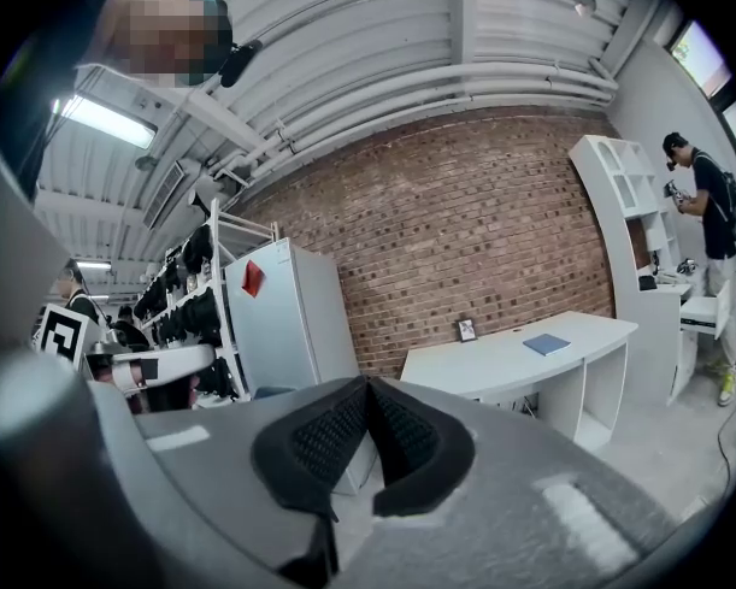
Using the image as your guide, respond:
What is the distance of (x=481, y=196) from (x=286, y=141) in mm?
1529

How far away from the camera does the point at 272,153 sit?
3.831 feet

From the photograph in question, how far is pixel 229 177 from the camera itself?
1329 mm

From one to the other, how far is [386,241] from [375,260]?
6.14 inches

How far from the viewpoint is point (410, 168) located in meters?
1.17

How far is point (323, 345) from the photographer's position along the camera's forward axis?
0.90 metres

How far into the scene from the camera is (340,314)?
1.18 metres

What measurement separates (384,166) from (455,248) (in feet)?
2.69

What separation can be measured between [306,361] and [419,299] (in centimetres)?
80.0

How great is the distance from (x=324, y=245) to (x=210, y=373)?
1.19 metres

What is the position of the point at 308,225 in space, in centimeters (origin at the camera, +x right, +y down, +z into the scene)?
(-48.9, -56.7, 141.4)

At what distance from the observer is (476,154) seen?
1.02m

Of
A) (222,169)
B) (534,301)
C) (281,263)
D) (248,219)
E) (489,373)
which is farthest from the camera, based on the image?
(248,219)

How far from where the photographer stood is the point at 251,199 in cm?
162.2

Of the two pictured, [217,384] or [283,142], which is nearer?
[217,384]

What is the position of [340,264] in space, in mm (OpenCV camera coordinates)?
(-208, -226, 1346)

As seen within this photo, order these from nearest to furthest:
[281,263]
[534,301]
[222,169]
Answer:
[281,263] < [534,301] < [222,169]

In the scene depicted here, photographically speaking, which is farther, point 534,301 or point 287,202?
point 287,202

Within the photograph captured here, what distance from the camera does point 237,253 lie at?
1453 mm

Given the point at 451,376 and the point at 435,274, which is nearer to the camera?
the point at 451,376

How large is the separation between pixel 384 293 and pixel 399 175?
883 mm

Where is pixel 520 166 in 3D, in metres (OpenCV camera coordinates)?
(1.127, -0.928, 0.928)

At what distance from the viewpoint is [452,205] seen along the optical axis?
1.10 metres
